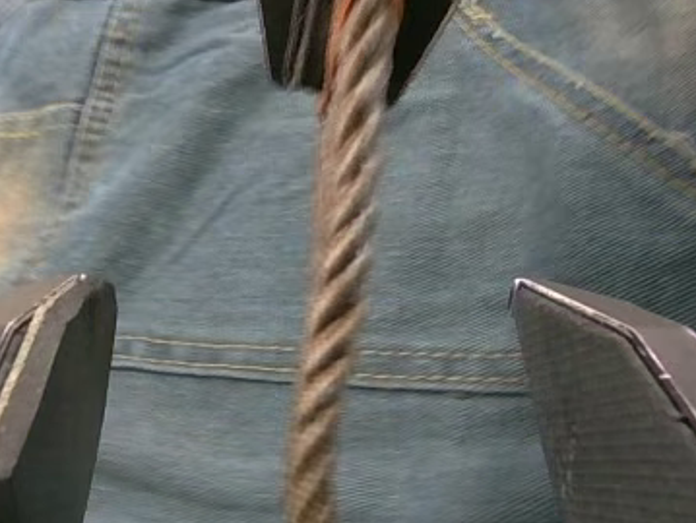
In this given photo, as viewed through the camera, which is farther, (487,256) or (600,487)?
(487,256)

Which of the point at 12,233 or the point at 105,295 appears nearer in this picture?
the point at 105,295

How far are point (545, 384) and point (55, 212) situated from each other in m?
0.190

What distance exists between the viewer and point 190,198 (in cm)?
23.3

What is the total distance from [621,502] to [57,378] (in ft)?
0.188

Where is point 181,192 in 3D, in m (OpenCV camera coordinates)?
(-0.052, -0.021, 0.234)

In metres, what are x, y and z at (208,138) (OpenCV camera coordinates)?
(-0.045, -0.039, 0.241)

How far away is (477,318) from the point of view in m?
0.189

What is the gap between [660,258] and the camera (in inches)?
7.13

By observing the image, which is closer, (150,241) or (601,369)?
(601,369)

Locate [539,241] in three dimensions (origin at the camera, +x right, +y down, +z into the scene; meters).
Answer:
(0.046, -0.005, 0.194)

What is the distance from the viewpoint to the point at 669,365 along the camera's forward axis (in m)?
0.075

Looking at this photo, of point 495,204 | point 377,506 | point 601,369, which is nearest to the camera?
point 601,369

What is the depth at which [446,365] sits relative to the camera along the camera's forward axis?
0.605ft

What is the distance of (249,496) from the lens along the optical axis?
0.577 ft

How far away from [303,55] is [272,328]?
11.5 centimetres

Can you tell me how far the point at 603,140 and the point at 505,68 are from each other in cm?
4.1

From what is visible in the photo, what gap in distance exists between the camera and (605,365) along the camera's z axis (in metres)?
0.080

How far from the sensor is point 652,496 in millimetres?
74

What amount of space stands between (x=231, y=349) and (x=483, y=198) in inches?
3.05

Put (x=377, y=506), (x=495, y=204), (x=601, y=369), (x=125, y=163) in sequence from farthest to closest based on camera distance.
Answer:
(x=125, y=163), (x=495, y=204), (x=377, y=506), (x=601, y=369)

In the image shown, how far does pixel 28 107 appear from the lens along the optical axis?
27.2cm

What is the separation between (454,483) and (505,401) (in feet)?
0.071
